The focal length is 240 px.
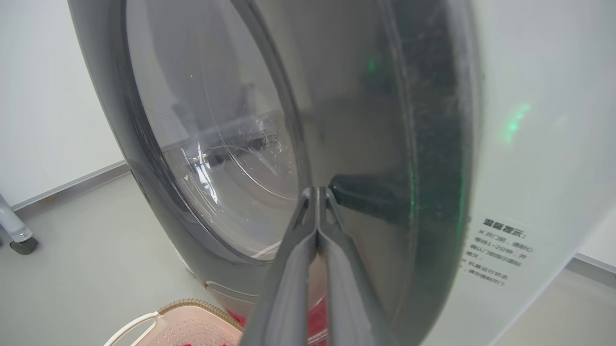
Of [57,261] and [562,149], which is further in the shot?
[57,261]

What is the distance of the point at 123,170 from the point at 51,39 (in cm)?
49.2

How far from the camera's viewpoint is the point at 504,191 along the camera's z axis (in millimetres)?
124

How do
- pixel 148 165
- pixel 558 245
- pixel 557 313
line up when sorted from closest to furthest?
pixel 558 245 < pixel 148 165 < pixel 557 313

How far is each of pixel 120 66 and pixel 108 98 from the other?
56mm

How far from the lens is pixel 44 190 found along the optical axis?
761 millimetres

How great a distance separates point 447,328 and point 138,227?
0.871 metres

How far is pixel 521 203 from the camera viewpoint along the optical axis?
121 millimetres

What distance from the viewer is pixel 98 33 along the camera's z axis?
0.257 metres

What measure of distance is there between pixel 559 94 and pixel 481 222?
74 millimetres

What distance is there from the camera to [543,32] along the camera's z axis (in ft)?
0.292

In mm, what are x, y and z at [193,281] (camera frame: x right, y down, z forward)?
(-293, 234, 596)

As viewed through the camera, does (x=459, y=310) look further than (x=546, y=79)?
Yes

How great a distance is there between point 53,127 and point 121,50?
752mm

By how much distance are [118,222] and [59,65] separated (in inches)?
20.39

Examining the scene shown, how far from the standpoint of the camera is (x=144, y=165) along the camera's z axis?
0.344 metres

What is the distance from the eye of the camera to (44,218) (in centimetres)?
76.4

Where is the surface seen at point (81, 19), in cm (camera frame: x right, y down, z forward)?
(-25.8, -19.4, 24.9)

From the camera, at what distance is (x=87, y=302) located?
0.536m

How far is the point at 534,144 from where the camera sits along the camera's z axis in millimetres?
107

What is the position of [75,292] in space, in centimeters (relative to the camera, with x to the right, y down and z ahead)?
(-58.0, 25.6, 55.5)

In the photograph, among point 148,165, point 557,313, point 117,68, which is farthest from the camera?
point 557,313

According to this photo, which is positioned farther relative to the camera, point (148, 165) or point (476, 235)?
point (148, 165)
